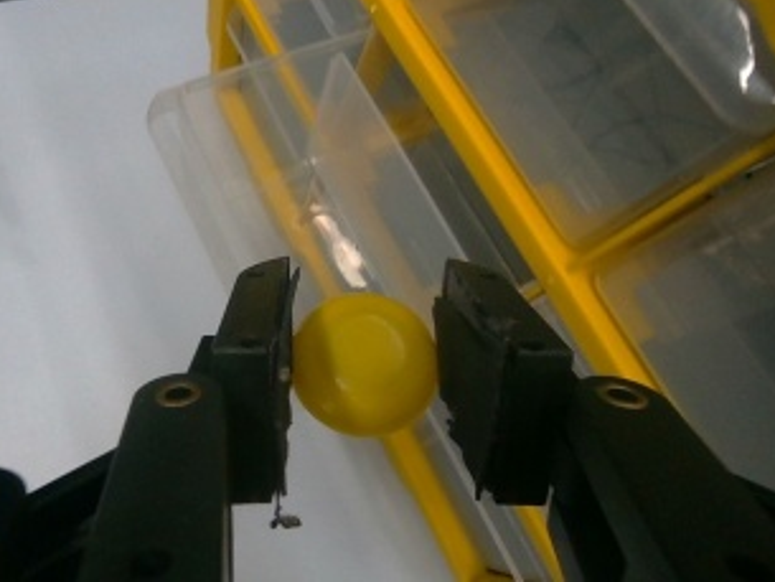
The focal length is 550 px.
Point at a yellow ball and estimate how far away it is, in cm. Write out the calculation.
Position in the image: (362, 341)
Opposite edges: (364, 296), (364, 435)
Apparent size = 435 - 296 = 139 px
Real size ≈ 2.2 cm
Distance = focal length · real size / apparent size = 550 · 2.2 / 139 = 8.7 cm
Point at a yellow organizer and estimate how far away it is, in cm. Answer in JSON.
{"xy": [336, 163], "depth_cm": 25.9}
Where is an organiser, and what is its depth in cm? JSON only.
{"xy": [628, 82], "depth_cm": 14.4}
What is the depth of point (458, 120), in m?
0.195
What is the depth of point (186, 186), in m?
0.188
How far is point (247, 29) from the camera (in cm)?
33.3
